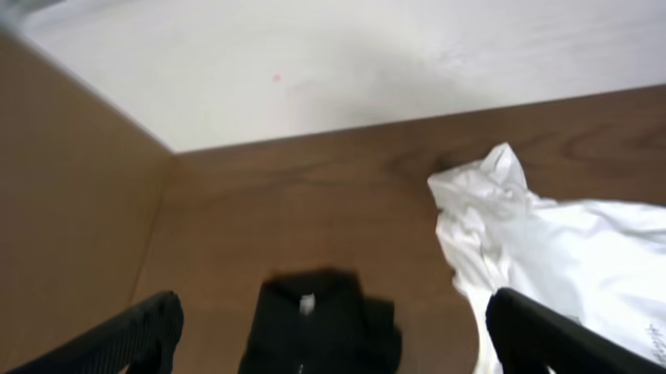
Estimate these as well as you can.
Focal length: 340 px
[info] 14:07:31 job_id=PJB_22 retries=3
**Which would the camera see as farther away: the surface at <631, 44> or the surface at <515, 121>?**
surface at <515, 121>

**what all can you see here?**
a wood-grain surface, a crumpled white item, a black item, a plain tan surface, a white wall and dark gripper fingers.

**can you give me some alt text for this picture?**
a blurry view from a gripper over a brown wooden surface with white and black items on it.

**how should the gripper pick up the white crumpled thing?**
pinch a raised fold gently

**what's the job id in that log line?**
PJB_22

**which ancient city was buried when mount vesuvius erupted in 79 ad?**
pompeii was buried by that eruption, along with nearby herculaneum.

